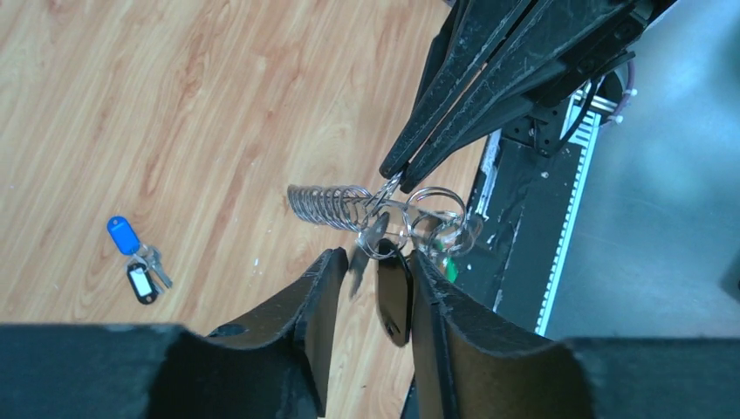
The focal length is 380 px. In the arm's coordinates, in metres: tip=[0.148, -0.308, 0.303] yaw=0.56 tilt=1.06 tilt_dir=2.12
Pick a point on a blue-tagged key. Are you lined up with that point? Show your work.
Blue-tagged key: pixel (121, 233)
Going straight down, the gripper lands at: (373, 257)
Offset right in the image: about -0.274 m
Offset up in the image: about 0.036 m
Image right, in the arm's axes = (cos(yaw), sin(yaw)) = (cos(0.56), sin(0.56)) = (0.847, 0.531)
Image up, in the arm's axes = (-sin(yaw), cos(yaw)) = (-0.531, 0.847)
Move = offset right * image right + offset up * image up = -0.274 * (0.847, 0.531) + 0.036 * (-0.531, 0.847) = (-0.251, -0.115) m
Goal = tip + move = (0.148, -0.308) + (-0.251, -0.115) = (-0.103, -0.423) m
Length of the move = sqrt((-0.251)^2 + (-0.115)^2) = 0.276 m
Lined up (within 0.02 m)? 0.276 >= 0.02, so no
